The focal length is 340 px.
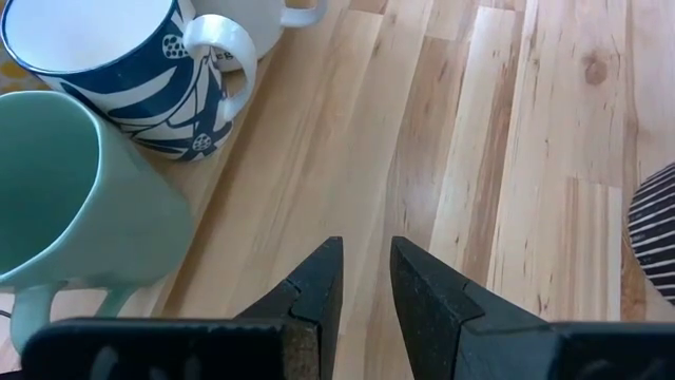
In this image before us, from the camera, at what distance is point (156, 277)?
209 mm

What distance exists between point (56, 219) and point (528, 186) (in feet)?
1.059

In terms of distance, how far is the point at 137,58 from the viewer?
15.2 cm

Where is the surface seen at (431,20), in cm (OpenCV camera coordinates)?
(9.0, -16.9, 33.3)

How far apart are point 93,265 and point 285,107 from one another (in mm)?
203

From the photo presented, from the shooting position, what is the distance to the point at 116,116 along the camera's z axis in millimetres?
172

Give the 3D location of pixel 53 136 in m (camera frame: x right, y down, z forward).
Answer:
(-0.145, -0.029, 0.171)

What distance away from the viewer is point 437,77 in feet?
1.013

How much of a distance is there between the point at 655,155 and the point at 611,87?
0.068m

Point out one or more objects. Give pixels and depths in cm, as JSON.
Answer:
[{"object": "teal mug", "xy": [63, 190], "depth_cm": 19.8}]

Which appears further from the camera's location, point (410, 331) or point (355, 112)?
point (355, 112)

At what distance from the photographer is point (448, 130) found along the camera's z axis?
0.948ft

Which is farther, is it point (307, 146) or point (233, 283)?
point (307, 146)

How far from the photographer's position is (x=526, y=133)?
0.283 m

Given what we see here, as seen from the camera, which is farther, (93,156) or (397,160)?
(397,160)

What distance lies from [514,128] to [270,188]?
0.210 m

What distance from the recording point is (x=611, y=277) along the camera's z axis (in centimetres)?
23.8

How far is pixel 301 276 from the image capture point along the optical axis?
7.6 centimetres
